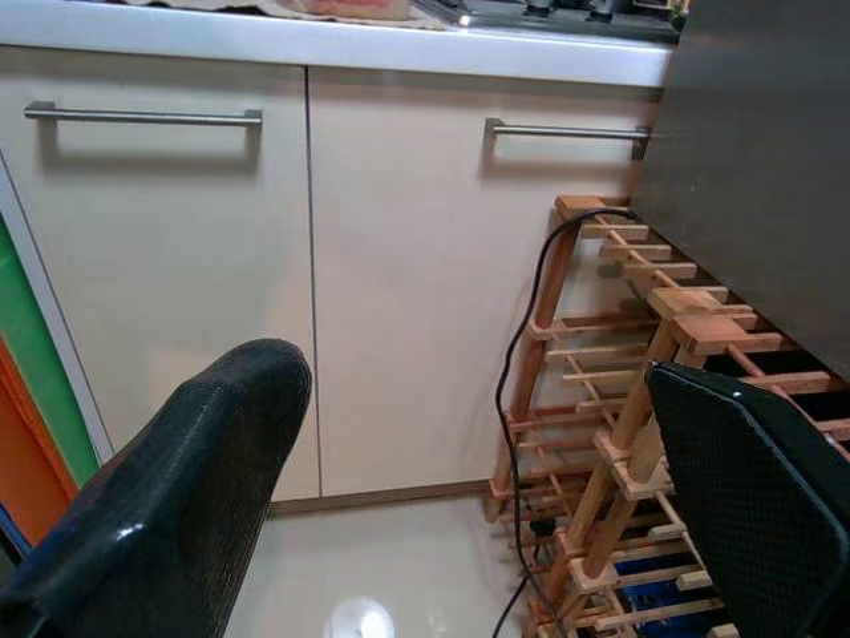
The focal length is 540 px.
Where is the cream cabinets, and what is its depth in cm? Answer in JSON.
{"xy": [173, 265], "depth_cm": 61.2}
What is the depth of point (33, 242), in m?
0.565
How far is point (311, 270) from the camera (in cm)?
64.9
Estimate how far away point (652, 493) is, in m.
0.539
